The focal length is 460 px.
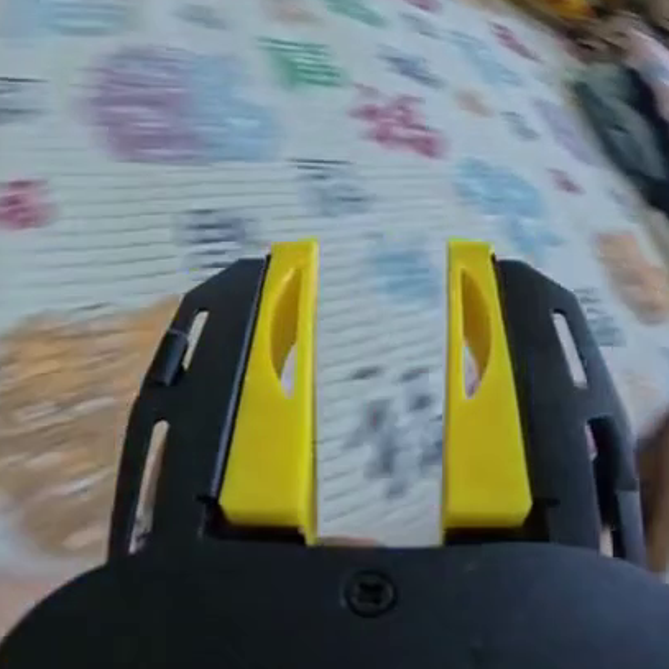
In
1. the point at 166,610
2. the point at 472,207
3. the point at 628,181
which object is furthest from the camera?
the point at 628,181

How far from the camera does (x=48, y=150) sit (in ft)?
1.025

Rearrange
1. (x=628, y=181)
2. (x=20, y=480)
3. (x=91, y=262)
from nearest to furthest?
(x=20, y=480)
(x=91, y=262)
(x=628, y=181)

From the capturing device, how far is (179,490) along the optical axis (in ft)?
0.234

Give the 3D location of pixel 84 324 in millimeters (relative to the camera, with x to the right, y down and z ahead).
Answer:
(-168, 0, 290)

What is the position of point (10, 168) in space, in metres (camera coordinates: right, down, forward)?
(-0.254, -0.112, 0.293)

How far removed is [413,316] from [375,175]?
0.153 metres

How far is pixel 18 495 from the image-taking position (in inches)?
9.25

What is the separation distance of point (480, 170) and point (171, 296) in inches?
15.43

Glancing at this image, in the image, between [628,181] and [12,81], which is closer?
[12,81]

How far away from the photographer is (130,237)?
32.3cm

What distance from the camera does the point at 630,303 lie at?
1.754 feet

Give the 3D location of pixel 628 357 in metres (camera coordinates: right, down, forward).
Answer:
(0.346, 0.042, 0.484)

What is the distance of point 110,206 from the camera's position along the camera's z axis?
0.323 m

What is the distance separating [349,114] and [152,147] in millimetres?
221

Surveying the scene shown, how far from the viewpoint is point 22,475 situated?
24.0cm

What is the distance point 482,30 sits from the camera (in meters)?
0.733

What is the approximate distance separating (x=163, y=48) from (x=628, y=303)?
0.641 meters

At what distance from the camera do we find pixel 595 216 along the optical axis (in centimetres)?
59.1

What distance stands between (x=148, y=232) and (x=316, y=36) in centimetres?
35.9

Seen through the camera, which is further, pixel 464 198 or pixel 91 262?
pixel 464 198

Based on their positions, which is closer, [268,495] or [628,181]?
[268,495]

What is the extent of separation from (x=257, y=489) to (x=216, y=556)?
15 mm
